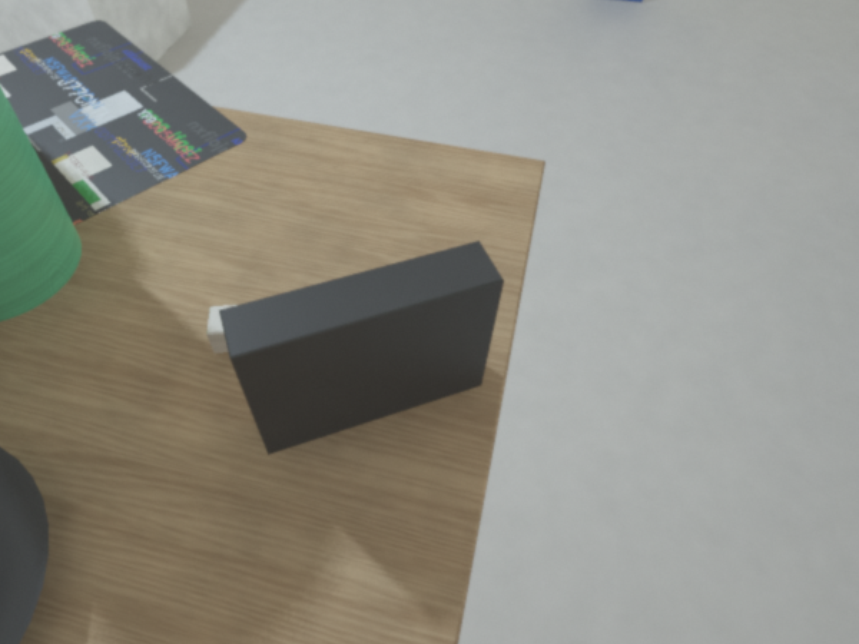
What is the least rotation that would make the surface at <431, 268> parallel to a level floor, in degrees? About 0 degrees.
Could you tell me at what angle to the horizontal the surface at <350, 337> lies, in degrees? About 90 degrees.
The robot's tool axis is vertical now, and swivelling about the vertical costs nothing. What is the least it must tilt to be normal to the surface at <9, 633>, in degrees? About 27 degrees.
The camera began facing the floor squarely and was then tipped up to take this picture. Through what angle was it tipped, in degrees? About 37 degrees.
